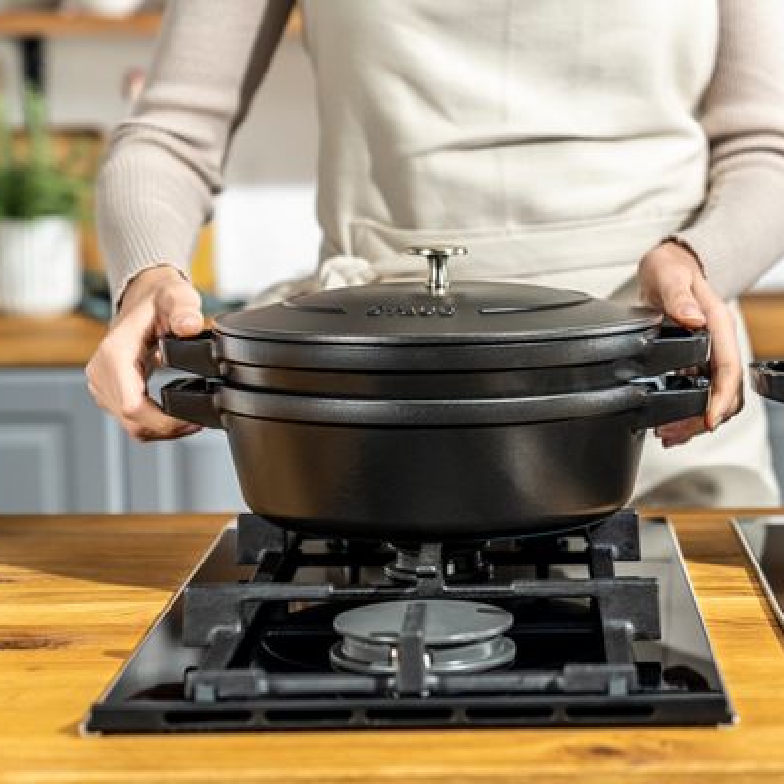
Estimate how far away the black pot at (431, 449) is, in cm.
85.6
